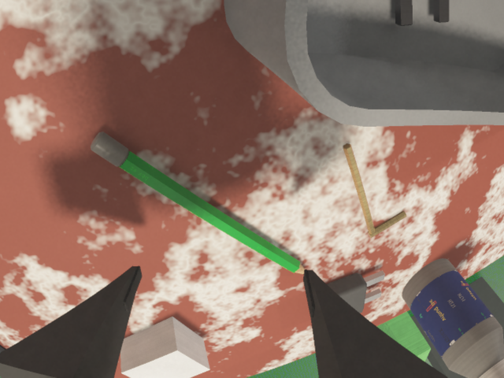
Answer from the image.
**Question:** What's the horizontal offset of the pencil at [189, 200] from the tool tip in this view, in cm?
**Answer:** 1.4 cm left

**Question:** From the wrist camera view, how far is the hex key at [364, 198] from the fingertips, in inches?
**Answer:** About 3.5 in

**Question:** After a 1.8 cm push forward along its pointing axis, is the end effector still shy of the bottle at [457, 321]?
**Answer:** Yes

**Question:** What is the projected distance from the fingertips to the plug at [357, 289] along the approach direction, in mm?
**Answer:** About 53 mm

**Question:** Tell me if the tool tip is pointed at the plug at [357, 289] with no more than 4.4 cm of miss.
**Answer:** No

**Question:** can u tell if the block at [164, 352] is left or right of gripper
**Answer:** Left

